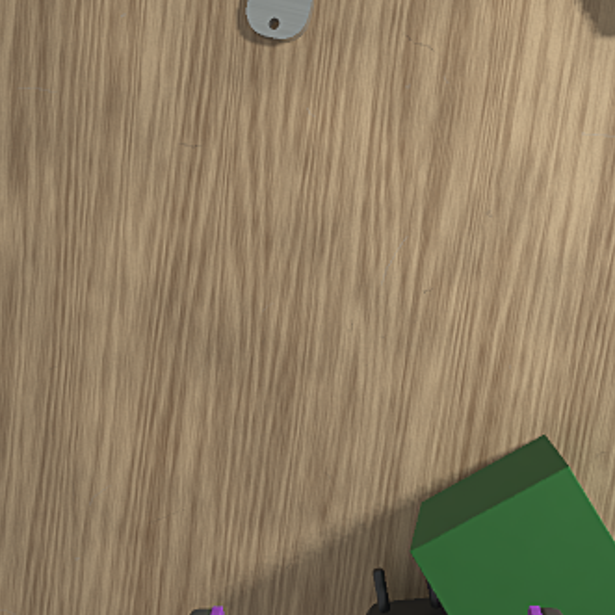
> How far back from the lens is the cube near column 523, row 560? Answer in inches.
Roughly 6.4 inches from the viewpoint.
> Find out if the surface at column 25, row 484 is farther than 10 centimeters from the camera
Yes.
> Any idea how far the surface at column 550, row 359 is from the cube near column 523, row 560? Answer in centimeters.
I'd say 7.6 centimeters.
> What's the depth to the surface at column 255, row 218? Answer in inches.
That's 9.4 inches.
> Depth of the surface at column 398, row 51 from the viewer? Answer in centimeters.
Around 22.8 centimeters.
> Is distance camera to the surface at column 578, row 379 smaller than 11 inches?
Yes.
